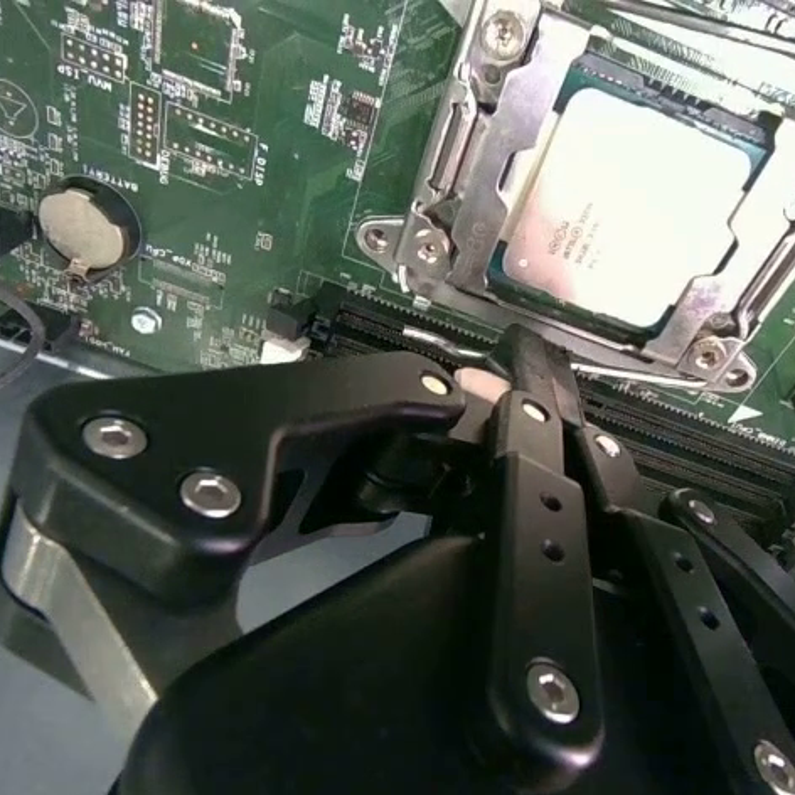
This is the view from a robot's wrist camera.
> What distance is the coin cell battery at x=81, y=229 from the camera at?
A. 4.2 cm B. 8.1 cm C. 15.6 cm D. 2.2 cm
C.
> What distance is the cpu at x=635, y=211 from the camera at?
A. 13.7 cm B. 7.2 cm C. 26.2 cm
A.
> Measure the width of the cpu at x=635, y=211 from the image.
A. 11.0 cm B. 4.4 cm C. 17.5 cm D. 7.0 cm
B.
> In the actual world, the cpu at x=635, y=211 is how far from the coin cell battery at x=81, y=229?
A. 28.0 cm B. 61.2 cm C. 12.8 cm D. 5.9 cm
C.
